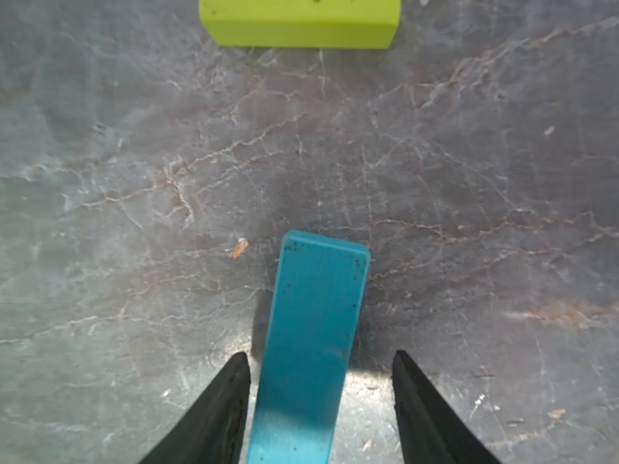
depth of the point at (197, 171)
Report lengths in centimetres.
10.0 cm, roughly.

Please report how much more distance separates the camera from the point at (256, 385) than from the point at (437, 77). Report lengths in centimetres.
Approximately 2.1 cm.

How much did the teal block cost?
The photo can't show what the teal block cost, so I can't tell.

Need to know how much deeper the point at (427, 314) is than the lime block near (299, 20). Report lengths in centimetres.
Estimated 2.4 cm.

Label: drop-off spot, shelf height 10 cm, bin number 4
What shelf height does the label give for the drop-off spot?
The label gives a shelf height of 10 cm.

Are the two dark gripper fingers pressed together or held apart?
They are held apart.

How far is the teal block near (315, 320) from where the picture was taken? Report lengths in centimetres.
About 8.8 cm.

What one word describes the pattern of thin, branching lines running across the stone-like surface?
Veined

